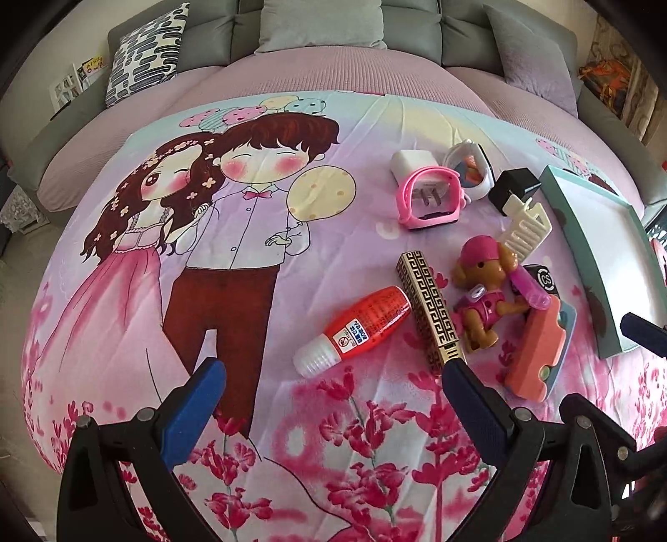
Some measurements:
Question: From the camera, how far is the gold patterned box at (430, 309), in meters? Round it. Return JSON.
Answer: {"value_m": 0.14}

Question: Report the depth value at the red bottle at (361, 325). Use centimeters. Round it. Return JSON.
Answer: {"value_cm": 14}

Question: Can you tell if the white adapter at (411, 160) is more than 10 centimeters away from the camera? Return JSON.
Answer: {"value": true}

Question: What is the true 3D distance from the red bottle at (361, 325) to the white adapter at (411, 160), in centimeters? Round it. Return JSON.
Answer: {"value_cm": 15}

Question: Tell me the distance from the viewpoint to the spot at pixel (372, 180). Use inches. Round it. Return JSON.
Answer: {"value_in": 9}

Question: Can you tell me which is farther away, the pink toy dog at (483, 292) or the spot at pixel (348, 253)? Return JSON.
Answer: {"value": "spot at pixel (348, 253)"}

